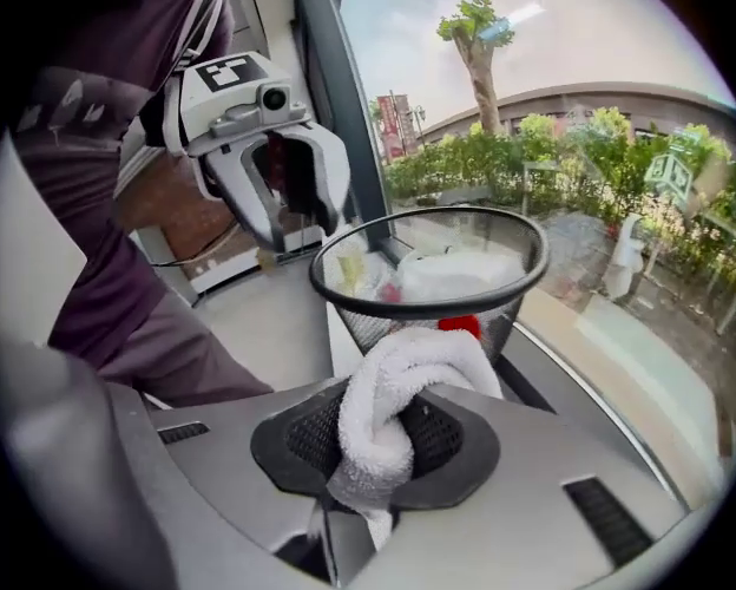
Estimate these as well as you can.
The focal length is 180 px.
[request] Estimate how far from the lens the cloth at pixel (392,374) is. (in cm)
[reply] approximately 9 cm
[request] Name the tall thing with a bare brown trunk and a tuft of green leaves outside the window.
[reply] A tree
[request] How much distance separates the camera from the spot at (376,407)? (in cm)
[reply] approximately 8 cm
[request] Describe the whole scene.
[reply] A fisheye view shows a gripper holding a twisted white towel near a black mesh basket beside a large window. Another gripper with a camera and a black-and-white marker is at the upper left, next to a person in dark purple clothing. Outside the glass are green bushes, a tree and a long low building.
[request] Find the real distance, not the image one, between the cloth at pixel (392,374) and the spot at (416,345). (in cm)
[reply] approximately 2 cm
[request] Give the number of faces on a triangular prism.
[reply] Five faces
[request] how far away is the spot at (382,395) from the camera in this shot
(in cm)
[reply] approximately 8 cm
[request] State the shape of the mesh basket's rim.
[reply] The rim is round, appearing as an oval from this angle.
